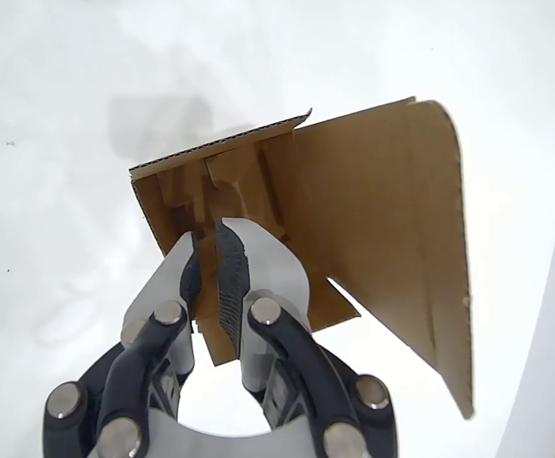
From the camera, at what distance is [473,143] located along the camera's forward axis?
270mm

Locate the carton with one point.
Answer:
(351,220)

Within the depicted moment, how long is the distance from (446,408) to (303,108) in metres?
0.35

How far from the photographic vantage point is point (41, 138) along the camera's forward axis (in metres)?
0.19

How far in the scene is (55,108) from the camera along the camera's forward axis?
0.621 feet

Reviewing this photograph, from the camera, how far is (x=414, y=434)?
1.097 feet

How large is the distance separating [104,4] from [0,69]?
3.28 inches

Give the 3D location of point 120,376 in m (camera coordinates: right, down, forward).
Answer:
(-0.038, 0.035, 0.064)

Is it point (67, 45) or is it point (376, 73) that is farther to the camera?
point (376, 73)

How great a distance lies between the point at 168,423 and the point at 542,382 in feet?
6.46

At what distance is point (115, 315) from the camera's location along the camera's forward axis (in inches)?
9.09

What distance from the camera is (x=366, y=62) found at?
9.25 inches

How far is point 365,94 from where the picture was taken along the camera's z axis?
24.0 centimetres

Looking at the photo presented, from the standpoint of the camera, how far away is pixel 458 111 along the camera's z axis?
260 mm

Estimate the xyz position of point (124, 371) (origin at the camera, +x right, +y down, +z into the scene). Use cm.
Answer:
(-3.7, 3.5, 6.5)

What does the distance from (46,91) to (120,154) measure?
6.3cm

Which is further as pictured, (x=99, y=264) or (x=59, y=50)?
(x=99, y=264)
